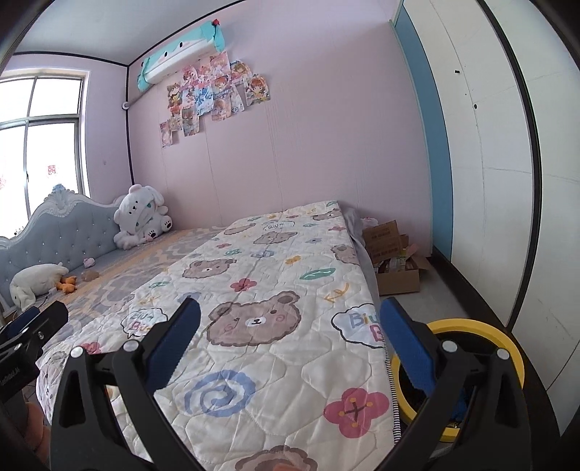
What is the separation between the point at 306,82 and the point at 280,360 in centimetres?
181.6

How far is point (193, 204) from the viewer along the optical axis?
2.011 meters

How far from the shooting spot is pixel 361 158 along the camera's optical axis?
1554mm

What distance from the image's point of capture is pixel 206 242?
1349 millimetres

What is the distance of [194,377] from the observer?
0.309 meters

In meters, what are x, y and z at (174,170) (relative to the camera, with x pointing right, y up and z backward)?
(-1.183, 0.648, -1.962)

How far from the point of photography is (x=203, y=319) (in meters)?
0.495

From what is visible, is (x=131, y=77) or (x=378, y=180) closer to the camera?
(x=378, y=180)

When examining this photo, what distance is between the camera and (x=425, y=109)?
121.1 cm

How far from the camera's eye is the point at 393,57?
1.215 m

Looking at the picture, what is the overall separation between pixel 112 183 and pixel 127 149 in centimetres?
48.9

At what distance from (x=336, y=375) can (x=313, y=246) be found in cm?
63.1

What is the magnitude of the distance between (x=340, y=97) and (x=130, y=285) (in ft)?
5.995

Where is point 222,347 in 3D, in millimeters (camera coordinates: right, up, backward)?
(-137, -226, -391)

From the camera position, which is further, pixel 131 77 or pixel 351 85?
pixel 131 77

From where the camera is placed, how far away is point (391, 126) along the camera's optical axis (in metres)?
1.420

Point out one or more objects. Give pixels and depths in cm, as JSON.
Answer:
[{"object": "round yellow-rimmed bin", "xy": [471, 332], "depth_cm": 31.7}]

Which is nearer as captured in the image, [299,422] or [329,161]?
[299,422]
